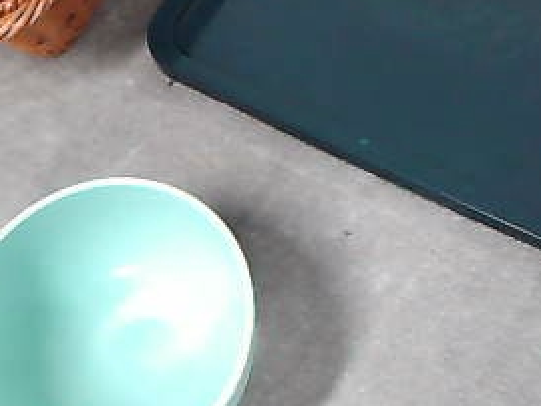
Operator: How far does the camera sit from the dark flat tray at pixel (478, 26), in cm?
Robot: The depth of the dark flat tray at pixel (478, 26) is 40.0 cm.
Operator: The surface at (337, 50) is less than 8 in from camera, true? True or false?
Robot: False
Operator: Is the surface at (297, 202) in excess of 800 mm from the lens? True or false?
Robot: False
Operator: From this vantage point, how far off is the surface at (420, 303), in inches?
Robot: The surface at (420, 303) has a depth from the camera of 14.0 in.
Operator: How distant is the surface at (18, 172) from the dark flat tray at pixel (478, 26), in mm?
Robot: From the dark flat tray at pixel (478, 26) to the surface at (18, 172) it is 219 mm.
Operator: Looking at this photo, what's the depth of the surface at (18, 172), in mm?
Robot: Looking through the camera, the surface at (18, 172) is about 427 mm away.
